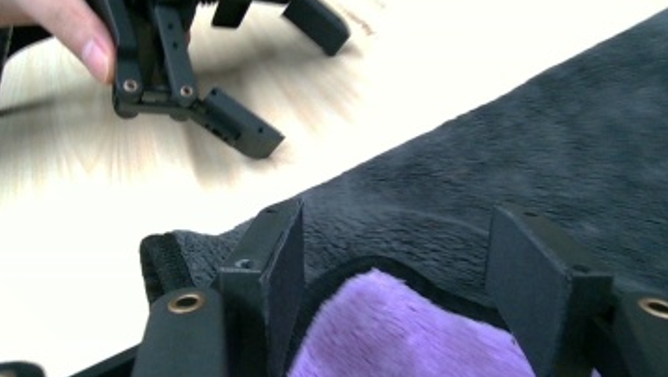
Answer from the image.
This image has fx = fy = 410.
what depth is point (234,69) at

27.6 centimeters.

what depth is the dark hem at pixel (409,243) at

14.3 centimeters.

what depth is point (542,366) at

7.2 centimeters.

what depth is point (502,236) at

9.0 centimeters.

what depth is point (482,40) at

24.2 centimeters.

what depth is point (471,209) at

15.3 centimeters.

